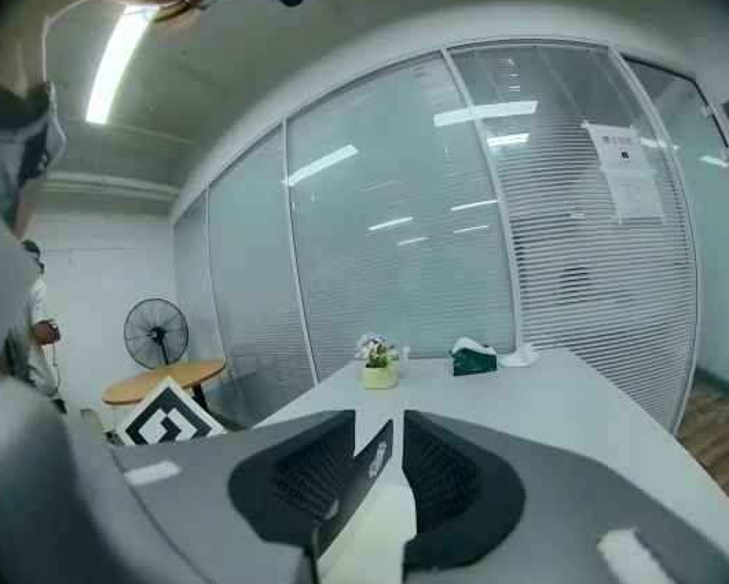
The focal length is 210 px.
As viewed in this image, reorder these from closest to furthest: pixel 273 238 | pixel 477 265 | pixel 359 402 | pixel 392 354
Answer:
pixel 359 402 < pixel 392 354 < pixel 477 265 < pixel 273 238

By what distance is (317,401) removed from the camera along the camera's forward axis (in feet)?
2.102

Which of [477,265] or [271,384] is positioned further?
[271,384]

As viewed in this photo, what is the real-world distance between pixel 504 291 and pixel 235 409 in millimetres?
2404

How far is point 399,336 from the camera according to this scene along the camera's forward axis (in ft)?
3.083

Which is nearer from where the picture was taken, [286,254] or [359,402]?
[359,402]

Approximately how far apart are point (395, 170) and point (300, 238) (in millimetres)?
627

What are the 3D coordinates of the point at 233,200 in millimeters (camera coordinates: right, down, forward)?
(-1043, -736, 1467)

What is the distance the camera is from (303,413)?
566mm

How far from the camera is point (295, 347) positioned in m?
1.234

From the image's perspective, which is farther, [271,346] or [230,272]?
[230,272]

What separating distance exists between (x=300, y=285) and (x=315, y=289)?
0.366 ft

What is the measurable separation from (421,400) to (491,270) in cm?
57.5

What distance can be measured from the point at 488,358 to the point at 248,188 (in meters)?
1.790

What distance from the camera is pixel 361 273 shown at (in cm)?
100.9

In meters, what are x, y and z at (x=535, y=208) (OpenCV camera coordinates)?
(0.669, -0.347, 0.651)

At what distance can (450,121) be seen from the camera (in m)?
0.774

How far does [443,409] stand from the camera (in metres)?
0.460

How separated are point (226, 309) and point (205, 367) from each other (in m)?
0.489

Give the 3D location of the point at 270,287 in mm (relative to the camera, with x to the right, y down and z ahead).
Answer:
(-608, -37, 1294)

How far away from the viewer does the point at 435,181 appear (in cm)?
83.0

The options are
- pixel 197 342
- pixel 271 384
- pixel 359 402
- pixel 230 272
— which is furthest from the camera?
pixel 197 342

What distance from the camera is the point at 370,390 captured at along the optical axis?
0.665m
